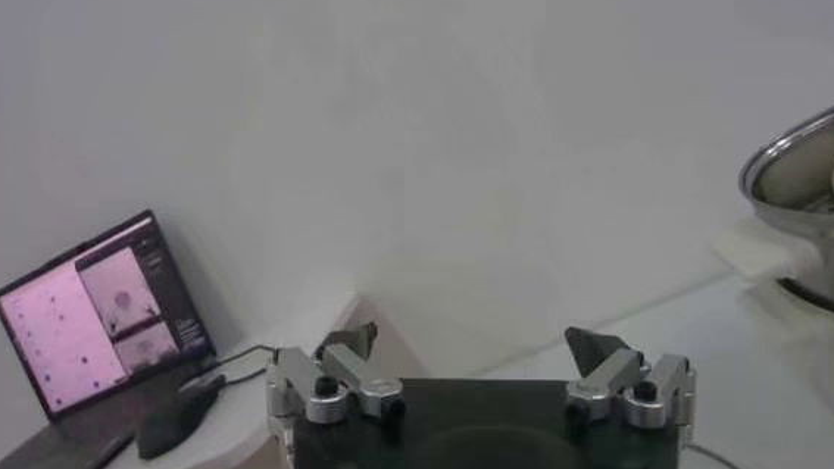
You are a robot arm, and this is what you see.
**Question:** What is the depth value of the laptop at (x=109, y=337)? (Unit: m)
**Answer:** 0.782 m

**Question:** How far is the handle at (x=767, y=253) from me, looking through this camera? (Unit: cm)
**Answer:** 33.3 cm

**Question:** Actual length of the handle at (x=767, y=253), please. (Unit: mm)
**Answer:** 68 mm

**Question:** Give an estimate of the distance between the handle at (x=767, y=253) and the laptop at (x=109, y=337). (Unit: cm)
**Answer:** 91.6 cm

